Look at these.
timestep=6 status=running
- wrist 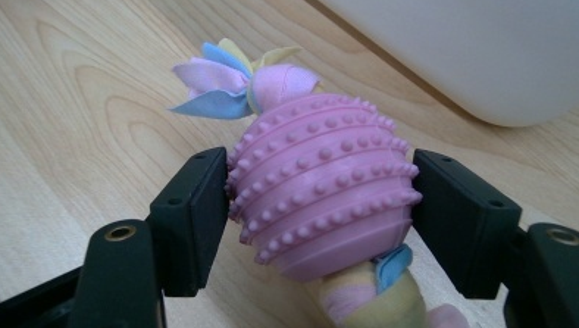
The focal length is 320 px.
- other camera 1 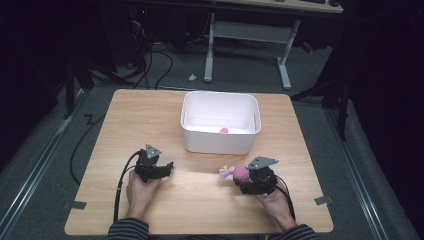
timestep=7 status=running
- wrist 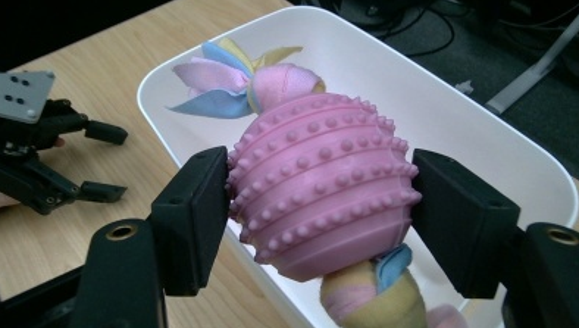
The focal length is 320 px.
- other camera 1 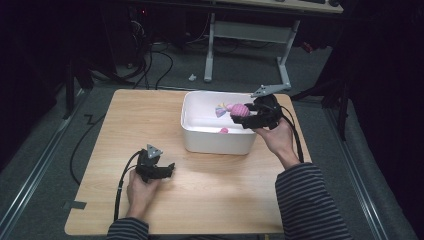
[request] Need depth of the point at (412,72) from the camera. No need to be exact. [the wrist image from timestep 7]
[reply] Approximately 10 inches.
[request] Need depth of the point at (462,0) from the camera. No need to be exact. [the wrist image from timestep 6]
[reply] 5 inches, roughly.
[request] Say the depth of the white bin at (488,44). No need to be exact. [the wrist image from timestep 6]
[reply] Roughly 5 inches from the viewpoint.
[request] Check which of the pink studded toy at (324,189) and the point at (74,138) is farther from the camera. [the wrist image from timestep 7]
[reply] The point at (74,138) is further away.
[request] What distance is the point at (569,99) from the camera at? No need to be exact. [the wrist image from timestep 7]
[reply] I'd estimate 52 inches.
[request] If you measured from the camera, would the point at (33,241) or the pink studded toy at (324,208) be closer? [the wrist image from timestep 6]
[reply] The pink studded toy at (324,208), it seems.
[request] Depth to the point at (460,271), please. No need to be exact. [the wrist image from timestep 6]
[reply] Estimated at 3 inches.
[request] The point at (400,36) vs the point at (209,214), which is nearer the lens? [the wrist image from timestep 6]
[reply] It's the point at (209,214).
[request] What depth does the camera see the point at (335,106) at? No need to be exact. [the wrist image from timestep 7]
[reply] 3 inches, roughly.
